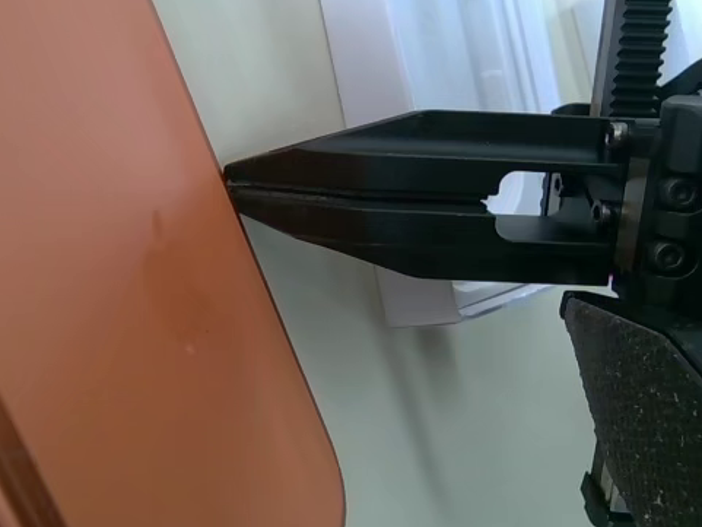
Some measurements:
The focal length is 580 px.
How far is the surface at (400, 245) located from the surface at (369, 324)?

4.3 cm

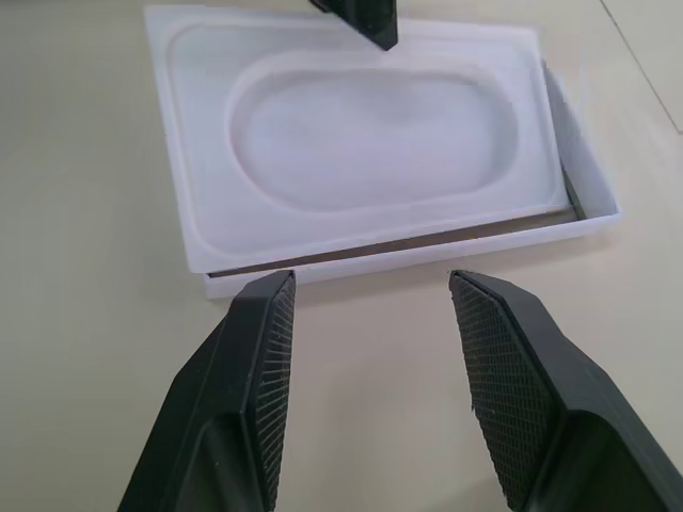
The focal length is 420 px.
How far is the surface at (538, 159) located from the surface at (393, 218)?

8.8 cm

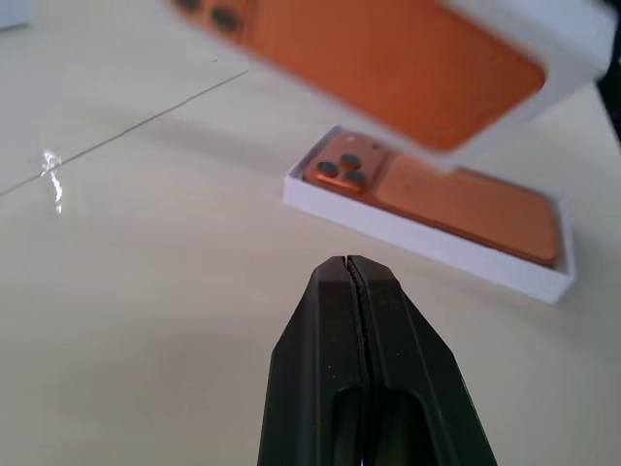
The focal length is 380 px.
How far is the surface at (459, 227) located from the surface at (375, 357)?

17.5 cm

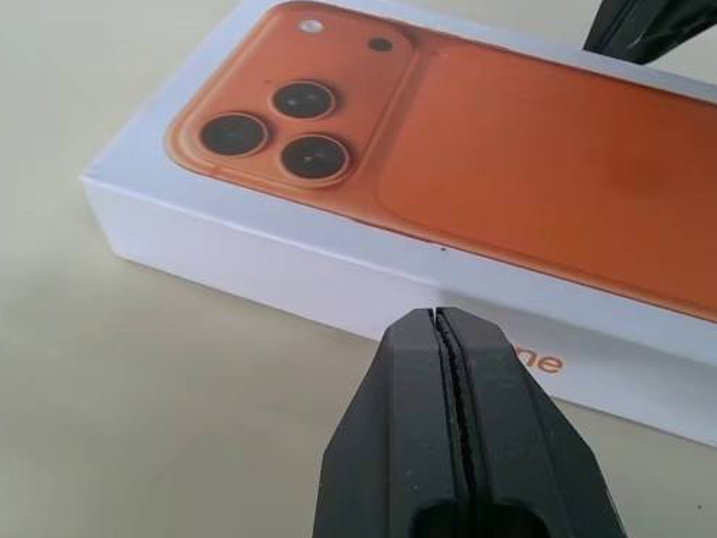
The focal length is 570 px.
How far is the surface at (61, 359) located from the surface at (124, 260)?

2.8 cm

